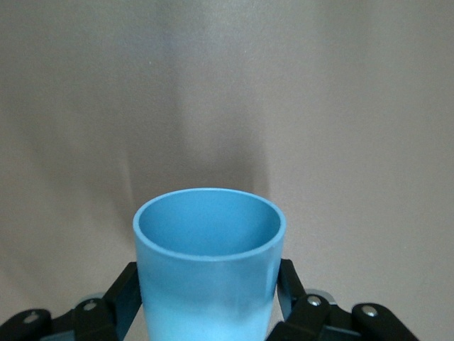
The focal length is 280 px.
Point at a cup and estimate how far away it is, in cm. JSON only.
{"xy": [208, 243], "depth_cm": 17.5}
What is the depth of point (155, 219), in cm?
15.3
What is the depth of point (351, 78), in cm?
18.8
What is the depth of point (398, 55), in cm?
19.1
